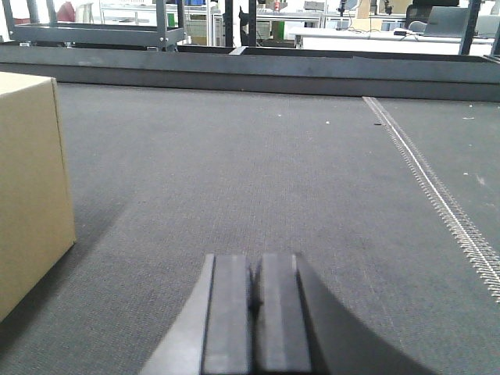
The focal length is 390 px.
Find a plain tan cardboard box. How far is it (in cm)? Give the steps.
Location: (37, 219)
Edges: (37, 76), (37, 280)
Apparent size = 280 − 76 = 204 px
Real size ≈ 16.0 cm
Depth = focal length × real size / apparent size = 390 × 16.0 / 204 = 30.6 cm
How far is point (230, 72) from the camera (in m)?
0.89
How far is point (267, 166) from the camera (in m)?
0.53
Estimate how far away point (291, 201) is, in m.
0.44
